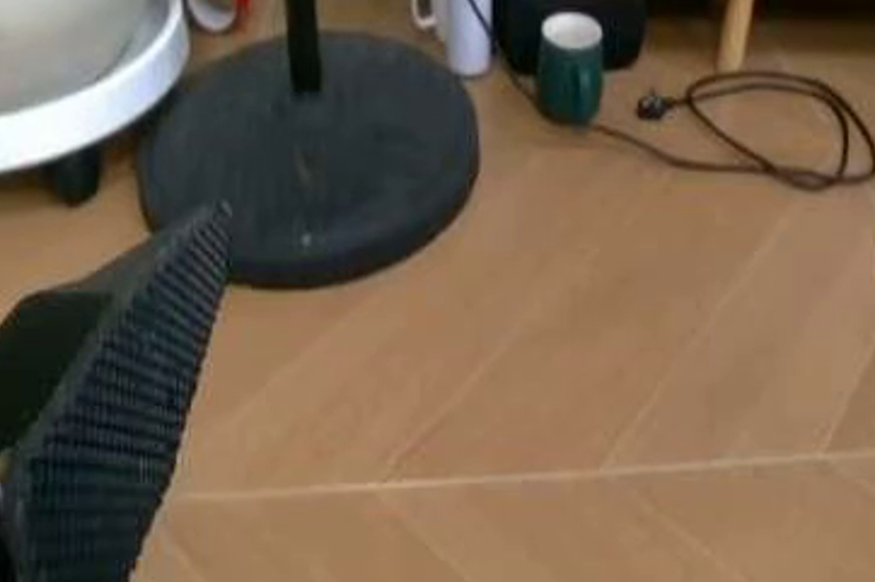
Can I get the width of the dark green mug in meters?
0.086
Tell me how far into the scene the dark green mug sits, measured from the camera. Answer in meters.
1.018
